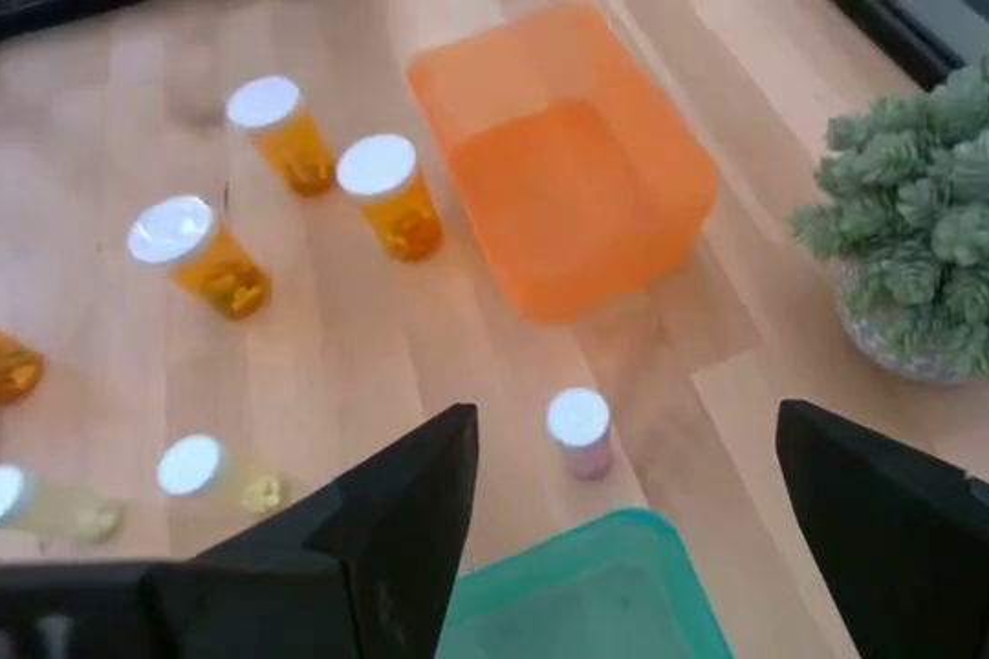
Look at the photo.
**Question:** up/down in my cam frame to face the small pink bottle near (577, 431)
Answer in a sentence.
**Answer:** In the wrist camera frame, the gripper points at the small pink bottle near (577, 431) by going down.

